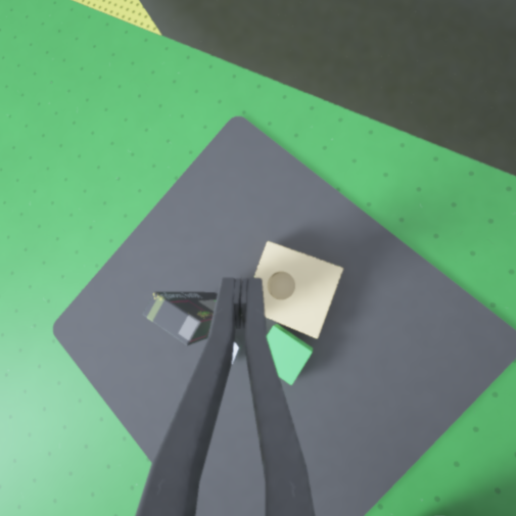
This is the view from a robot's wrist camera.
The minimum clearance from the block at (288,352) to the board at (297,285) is 0.2 inches.
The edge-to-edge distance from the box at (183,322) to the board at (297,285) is 0.2 inches.
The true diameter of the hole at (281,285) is 1.0 inches.
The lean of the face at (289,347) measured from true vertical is 90 degrees.
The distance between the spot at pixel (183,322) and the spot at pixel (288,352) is 4.3 inches.
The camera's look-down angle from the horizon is 76 degrees.
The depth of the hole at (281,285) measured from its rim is 0.5 inches.
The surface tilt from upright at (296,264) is 90 degrees.
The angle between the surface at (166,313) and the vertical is 90 degrees.
